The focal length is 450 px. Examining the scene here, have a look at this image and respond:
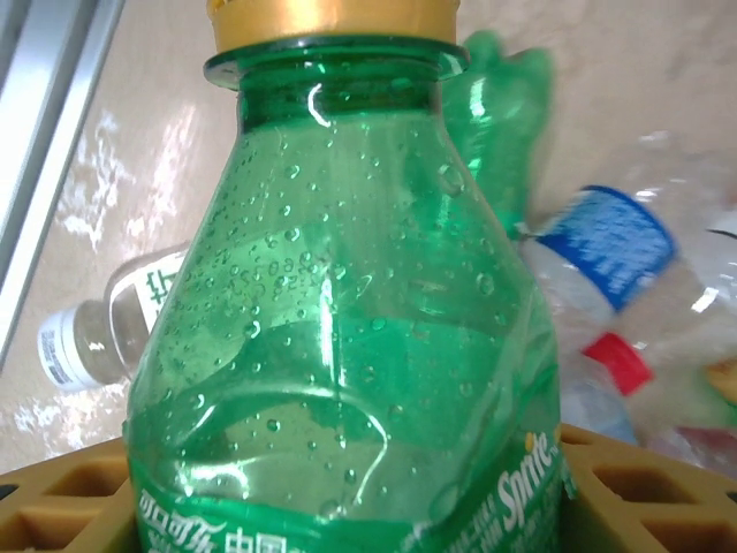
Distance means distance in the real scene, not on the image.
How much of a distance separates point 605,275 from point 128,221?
9.24 inches

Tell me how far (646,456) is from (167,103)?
24.9 cm

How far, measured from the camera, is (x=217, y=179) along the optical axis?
0.780 ft

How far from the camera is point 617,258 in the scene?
7.98 inches

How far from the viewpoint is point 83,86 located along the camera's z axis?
228mm

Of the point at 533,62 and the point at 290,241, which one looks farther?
the point at 533,62

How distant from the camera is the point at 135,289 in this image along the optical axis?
0.195 m

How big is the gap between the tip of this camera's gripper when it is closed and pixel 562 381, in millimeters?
154

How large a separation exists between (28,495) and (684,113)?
0.334m

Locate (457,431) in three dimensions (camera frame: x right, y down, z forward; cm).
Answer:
(1.0, 1.8, 5.2)

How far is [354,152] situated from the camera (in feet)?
0.199

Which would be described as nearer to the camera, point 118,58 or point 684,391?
point 118,58

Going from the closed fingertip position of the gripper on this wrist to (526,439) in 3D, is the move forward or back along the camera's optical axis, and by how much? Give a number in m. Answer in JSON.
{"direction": "back", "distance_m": 0.036}

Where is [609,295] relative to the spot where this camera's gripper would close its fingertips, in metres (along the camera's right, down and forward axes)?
(0.110, -0.024, 0.111)

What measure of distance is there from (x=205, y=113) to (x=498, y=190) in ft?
0.505

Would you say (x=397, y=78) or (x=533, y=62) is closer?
(x=397, y=78)

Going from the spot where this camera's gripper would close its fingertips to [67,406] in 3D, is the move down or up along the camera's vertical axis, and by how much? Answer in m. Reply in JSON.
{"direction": "down", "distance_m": 0.035}

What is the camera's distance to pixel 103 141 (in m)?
0.231

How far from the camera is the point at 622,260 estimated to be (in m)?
0.203

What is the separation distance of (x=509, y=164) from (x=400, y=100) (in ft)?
0.488

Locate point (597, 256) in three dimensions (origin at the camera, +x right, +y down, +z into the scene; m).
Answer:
(0.104, -0.008, 0.203)

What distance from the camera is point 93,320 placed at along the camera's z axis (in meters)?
0.201

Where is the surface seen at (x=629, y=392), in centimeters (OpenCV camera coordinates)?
(13.5, 6.0, 23.0)

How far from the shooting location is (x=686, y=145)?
0.871ft

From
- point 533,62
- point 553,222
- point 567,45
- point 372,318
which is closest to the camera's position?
point 372,318

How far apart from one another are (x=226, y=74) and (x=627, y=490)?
0.298ft

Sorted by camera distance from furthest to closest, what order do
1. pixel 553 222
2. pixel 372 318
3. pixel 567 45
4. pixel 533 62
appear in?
1. pixel 567 45
2. pixel 553 222
3. pixel 533 62
4. pixel 372 318
